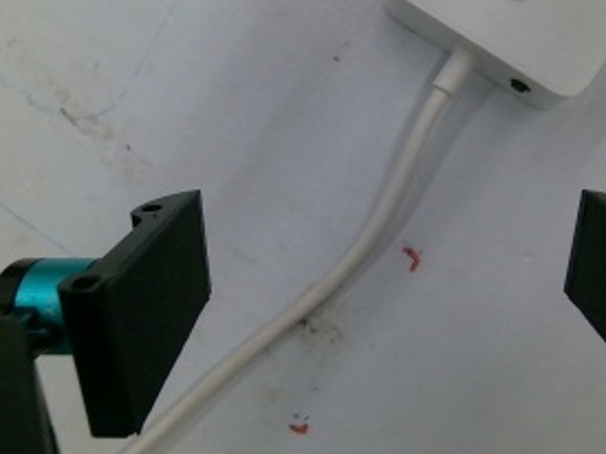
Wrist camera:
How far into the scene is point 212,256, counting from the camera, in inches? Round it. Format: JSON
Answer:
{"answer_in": 9}
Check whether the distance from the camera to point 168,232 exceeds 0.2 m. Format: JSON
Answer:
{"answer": false}
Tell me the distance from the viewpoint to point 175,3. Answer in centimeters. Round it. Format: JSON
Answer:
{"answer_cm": 22}
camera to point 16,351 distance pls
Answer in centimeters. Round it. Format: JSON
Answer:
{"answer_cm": 6}
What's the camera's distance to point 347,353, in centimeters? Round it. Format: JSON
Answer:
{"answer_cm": 22}
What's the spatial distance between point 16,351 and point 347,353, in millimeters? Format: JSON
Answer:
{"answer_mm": 168}
